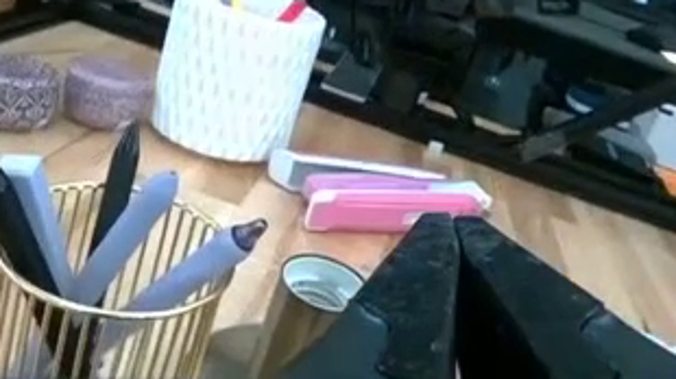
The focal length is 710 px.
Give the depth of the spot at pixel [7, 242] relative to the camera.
219mm
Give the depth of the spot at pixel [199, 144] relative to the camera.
545mm
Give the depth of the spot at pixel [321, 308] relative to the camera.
287mm
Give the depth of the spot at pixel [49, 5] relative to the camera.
734mm
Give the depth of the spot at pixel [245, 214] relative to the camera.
496mm
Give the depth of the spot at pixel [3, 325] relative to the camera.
224mm
